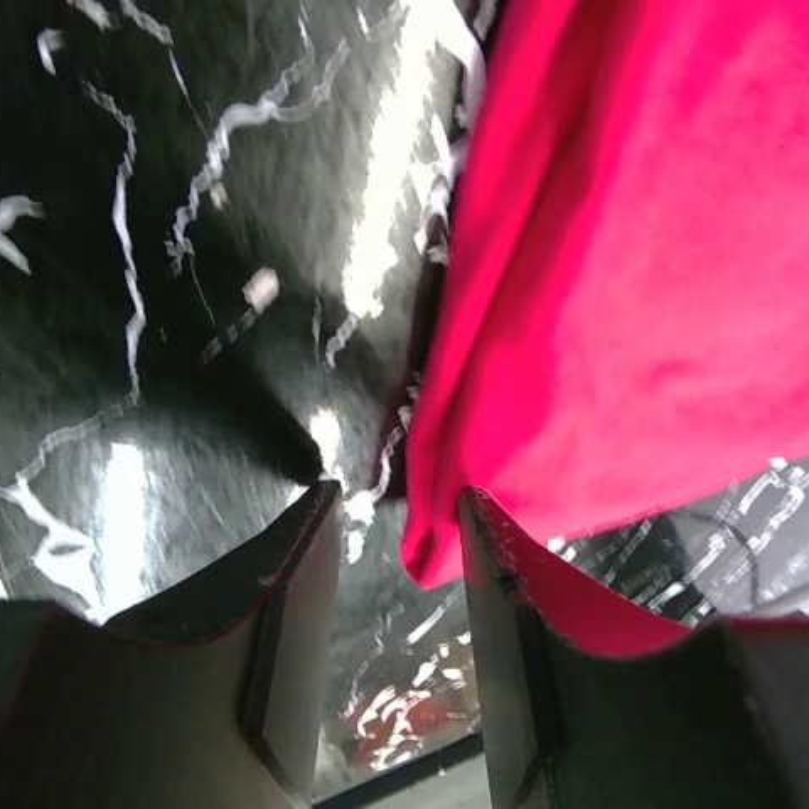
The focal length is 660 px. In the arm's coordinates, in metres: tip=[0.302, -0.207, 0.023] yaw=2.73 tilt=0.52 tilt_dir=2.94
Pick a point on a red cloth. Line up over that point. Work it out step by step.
Red cloth: at (700, 211)
Spot straight below the gripper: (377, 462)
Error right in the picture ≈ 0.066 m
Error up in the picture ≈ 0.056 m
Picture right, in the arm's axes = (cos(yaw), sin(yaw)) = (cos(2.73), sin(2.73)) = (-0.916, 0.400)
Picture up, in the arm's axes = (-sin(yaw), cos(yaw)) = (-0.400, -0.916)
Move = error right × picture right + error up × picture up = 0.066 × (-0.916, 0.400) + 0.056 × (-0.400, -0.916) = (-0.083, -0.025) m
Goal = tip + move = (0.302, -0.207) + (-0.083, -0.025) = (0.219, -0.232) m
Length of the move = √((-0.083)² + (-0.025)²) = 0.087 m
Already lined up (within 0.02 m)? 0.087 ≥ 0.02, so no
